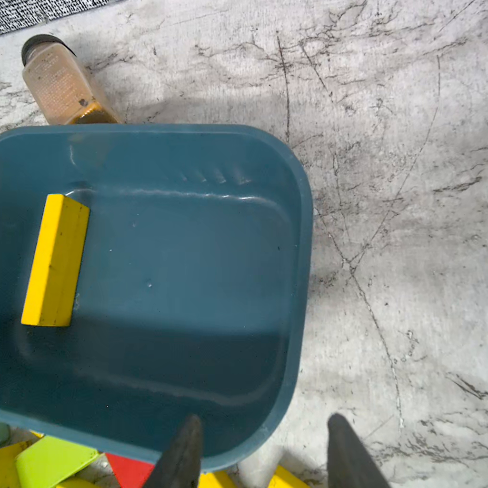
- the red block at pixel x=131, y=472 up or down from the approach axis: down
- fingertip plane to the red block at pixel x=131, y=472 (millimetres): 61
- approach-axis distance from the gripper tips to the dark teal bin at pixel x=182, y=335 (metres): 0.115
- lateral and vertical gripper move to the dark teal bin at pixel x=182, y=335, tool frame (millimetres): 59 left, then 60 down
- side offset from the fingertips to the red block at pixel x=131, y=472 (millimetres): 85 left
